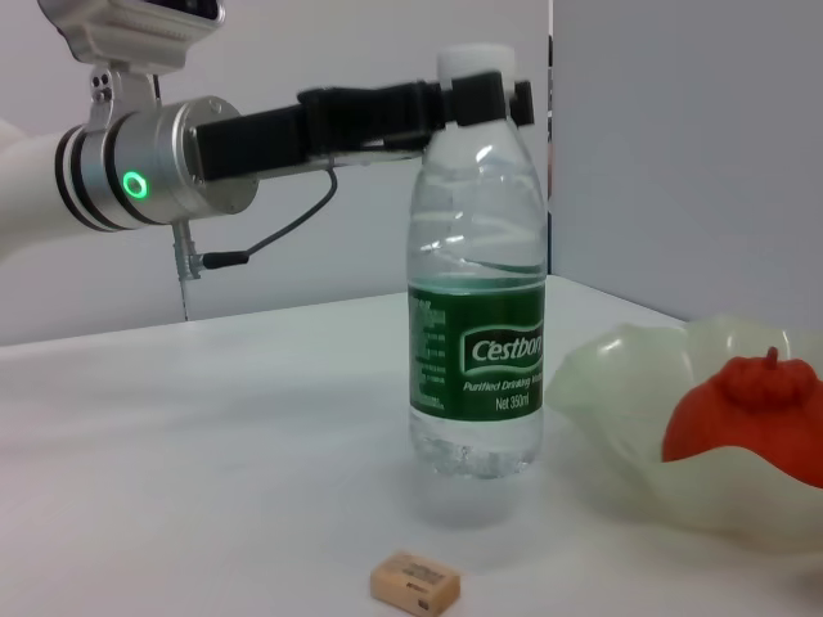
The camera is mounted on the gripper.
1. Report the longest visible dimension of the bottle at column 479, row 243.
15 centimetres
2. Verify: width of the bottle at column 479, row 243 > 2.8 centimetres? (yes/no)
yes
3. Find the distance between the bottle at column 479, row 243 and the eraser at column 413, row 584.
14 centimetres
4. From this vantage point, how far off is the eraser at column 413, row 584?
32 centimetres
